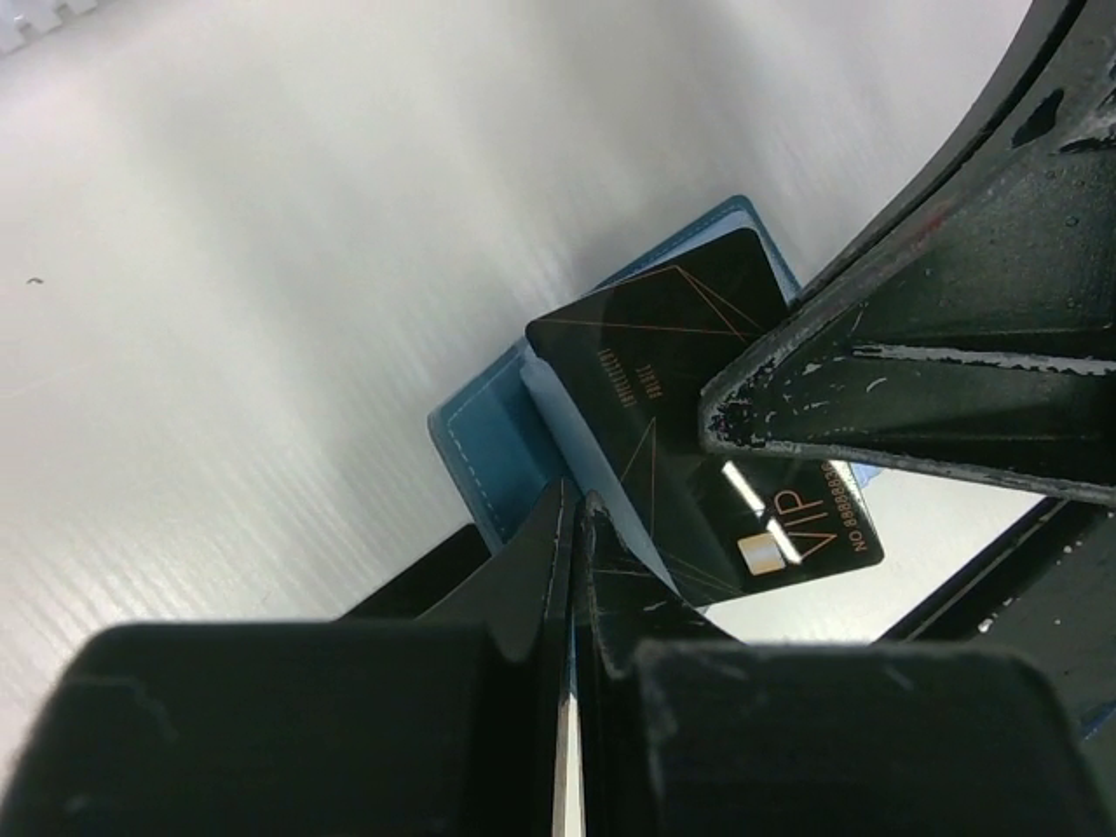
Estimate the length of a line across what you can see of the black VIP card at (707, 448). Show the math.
Physical size ≈ 7.9 cm
Opposite edges: (638, 275), (763, 588)
Size in the image = √((763 - 638)² + (588 - 275)²) = 337 px
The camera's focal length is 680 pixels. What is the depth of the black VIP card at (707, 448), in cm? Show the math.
Distance = focal length × physical size / size in the image = 680 × 7.9 / 337 = 15.9 cm
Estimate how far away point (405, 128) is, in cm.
19.1
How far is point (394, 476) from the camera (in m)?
0.194
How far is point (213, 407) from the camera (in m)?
0.181
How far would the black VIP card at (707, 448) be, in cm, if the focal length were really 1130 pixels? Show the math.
Distance = focal length × physical size / size in the image = 1130 × 7.9 / 337 = 26.5 cm
